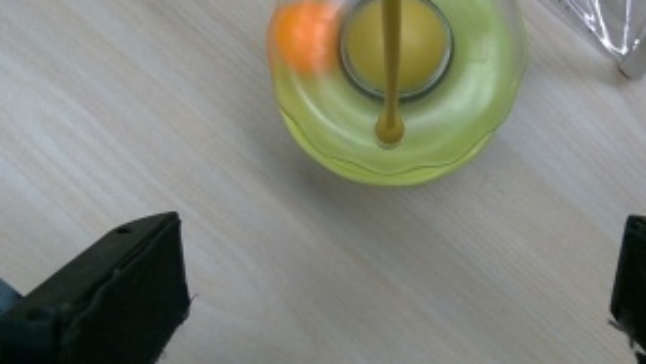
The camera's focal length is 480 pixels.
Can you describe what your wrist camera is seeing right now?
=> I'm looking at a pale, wood-grained surface with a round green object near the top, which has a mustard-yellow bar across it and a blurry orange shape beside its center. Two dark gripper fingers show at the lower left and right edges. Something shiny and clear is partly visible in the upper right corner.
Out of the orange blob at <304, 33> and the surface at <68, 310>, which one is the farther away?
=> the orange blob at <304, 33>
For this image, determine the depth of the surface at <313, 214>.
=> 210mm
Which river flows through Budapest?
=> The Danube flows through Budapest.
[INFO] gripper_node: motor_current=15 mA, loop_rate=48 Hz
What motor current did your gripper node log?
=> 15 mA
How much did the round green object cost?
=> I can't tell its price from a photo.
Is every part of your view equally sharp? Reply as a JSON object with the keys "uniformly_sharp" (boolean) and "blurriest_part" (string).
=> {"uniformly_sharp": false, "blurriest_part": "the orange shape near the top"}
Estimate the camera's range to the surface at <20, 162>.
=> 212mm
